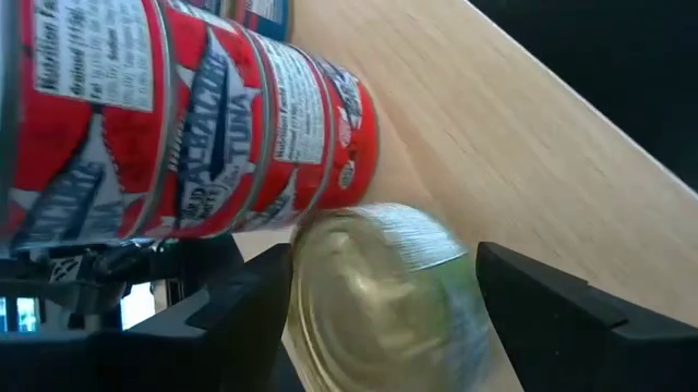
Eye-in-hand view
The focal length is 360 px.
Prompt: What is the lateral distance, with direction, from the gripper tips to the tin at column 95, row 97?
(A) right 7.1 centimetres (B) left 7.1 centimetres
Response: (B)

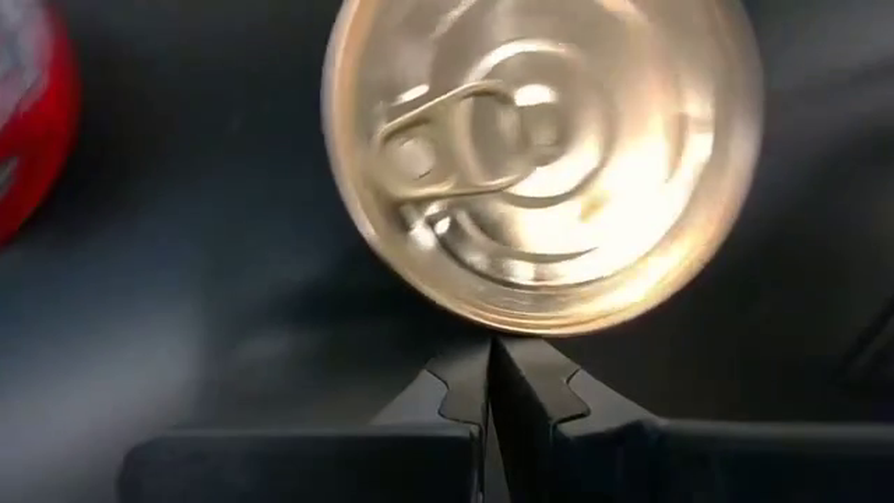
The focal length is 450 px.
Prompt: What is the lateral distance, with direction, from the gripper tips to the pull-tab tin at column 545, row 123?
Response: Right 1.3 centimetres

